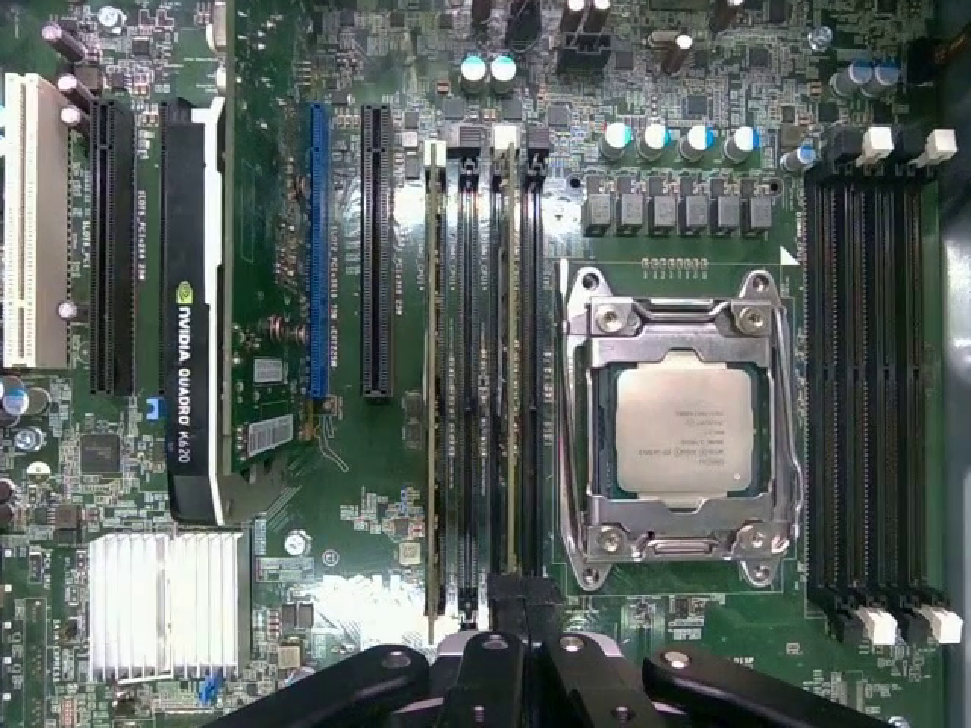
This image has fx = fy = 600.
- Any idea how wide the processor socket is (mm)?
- 45 millimetres
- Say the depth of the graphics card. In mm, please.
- 120 millimetres
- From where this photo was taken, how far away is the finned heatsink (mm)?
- 177 millimetres
